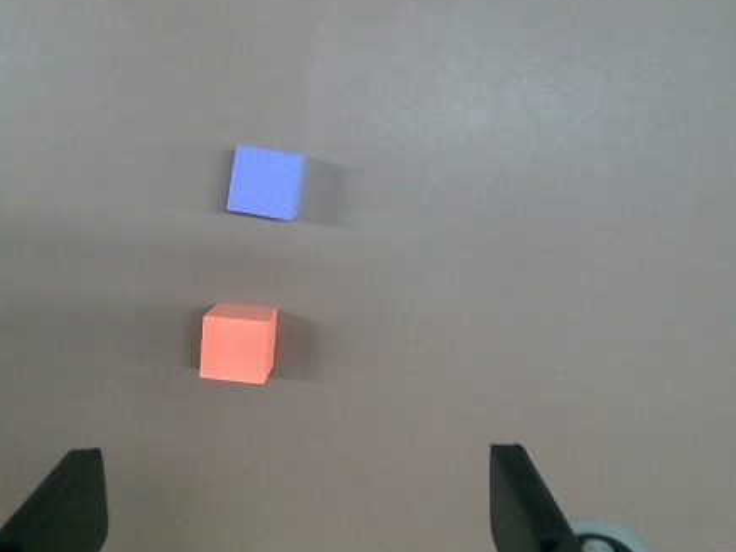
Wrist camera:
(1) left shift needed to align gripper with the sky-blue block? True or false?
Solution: true
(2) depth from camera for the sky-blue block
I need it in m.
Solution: 0.60 m
